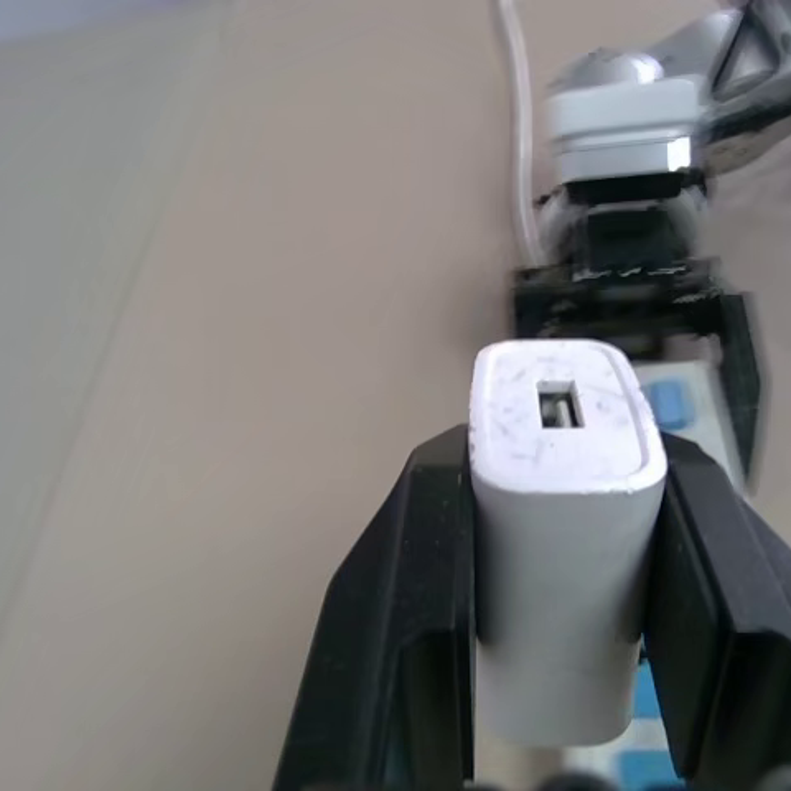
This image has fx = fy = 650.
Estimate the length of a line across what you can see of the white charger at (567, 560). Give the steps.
Real size ≈ 5.6 cm
Edge pixels: (567, 340), (567, 745)
Size in the image = 745 - 340 = 405 px
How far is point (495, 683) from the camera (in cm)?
8.4
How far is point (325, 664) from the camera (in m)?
0.057
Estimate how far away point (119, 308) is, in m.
0.361
